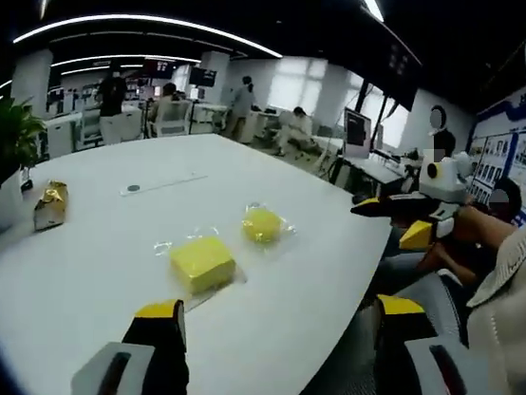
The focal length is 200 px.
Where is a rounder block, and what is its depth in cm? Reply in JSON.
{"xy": [261, 226], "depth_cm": 40.4}
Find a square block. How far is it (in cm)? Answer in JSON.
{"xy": [202, 264], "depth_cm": 27.7}
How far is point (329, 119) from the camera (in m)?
4.408
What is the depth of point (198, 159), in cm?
76.6
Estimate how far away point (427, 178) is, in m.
0.240
